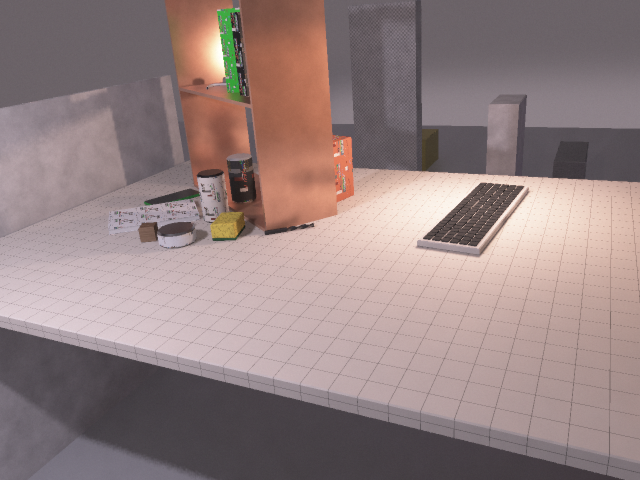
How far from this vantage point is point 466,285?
101.2 cm

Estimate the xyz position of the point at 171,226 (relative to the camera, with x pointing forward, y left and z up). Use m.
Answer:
(1.309, 0.340, 0.031)

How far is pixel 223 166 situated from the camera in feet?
5.770

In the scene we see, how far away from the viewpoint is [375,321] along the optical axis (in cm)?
92.0

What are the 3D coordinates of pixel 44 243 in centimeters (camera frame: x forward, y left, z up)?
(136.7, 65.9, -0.8)

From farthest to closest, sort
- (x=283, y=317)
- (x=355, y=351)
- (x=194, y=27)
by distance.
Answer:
(x=194, y=27) > (x=283, y=317) > (x=355, y=351)

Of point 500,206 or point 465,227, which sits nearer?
point 465,227

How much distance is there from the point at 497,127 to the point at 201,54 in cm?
126.4

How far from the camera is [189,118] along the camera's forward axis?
65.43 inches

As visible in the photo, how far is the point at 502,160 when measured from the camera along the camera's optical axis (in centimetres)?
235.7

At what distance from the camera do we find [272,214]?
1312 mm

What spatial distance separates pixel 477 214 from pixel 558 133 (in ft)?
13.940

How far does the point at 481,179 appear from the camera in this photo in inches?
62.63

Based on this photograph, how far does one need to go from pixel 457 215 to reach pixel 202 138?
0.813 meters

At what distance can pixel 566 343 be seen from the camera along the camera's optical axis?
0.824 metres

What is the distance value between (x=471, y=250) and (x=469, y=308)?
0.724 feet

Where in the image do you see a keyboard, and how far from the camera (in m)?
(474, 218), 1.268 m

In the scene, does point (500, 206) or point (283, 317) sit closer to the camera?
point (283, 317)
